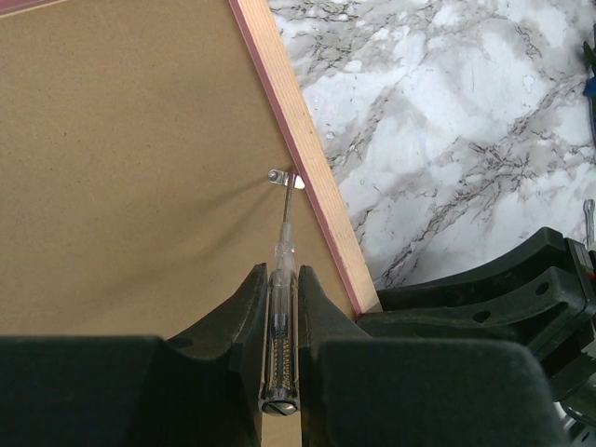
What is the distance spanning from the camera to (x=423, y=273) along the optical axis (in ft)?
0.942

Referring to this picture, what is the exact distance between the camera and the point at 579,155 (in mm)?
359

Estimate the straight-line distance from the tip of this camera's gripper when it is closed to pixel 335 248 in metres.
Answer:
0.083

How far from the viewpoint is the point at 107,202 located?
17.1 cm

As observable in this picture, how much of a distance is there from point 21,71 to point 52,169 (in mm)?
41

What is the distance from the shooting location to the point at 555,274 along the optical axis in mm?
171

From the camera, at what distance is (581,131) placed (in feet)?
1.161

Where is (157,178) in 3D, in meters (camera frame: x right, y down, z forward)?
(-0.071, -0.024, 0.179)

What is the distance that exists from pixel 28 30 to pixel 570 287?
0.258 metres

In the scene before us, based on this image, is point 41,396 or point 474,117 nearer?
point 41,396

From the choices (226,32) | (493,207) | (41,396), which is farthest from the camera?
(493,207)

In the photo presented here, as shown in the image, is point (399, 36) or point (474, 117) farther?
point (474, 117)

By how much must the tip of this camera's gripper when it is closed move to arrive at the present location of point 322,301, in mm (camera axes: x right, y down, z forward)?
(13, 2, -45)

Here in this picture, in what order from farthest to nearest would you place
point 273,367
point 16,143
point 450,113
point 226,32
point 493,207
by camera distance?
1. point 493,207
2. point 450,113
3. point 226,32
4. point 16,143
5. point 273,367

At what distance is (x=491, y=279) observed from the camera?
211 millimetres

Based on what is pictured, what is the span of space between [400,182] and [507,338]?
12.5 centimetres

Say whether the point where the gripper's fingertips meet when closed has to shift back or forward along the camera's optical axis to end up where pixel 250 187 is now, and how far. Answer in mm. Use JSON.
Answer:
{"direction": "forward", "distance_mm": 53}

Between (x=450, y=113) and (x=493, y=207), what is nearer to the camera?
(x=450, y=113)

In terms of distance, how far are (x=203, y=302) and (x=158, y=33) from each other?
13.6cm

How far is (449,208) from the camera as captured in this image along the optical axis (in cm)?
28.9

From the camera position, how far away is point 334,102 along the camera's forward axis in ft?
0.750

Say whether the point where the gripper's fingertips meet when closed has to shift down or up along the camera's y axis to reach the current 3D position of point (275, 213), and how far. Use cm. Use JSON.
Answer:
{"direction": "up", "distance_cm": 2.7}

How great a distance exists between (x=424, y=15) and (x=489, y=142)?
114 millimetres

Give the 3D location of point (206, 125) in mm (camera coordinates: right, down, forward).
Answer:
(-48, -52, 186)

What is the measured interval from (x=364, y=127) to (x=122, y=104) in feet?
0.477

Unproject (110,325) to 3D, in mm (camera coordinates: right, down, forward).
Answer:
(-95, 49, 181)

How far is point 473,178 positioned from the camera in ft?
0.972
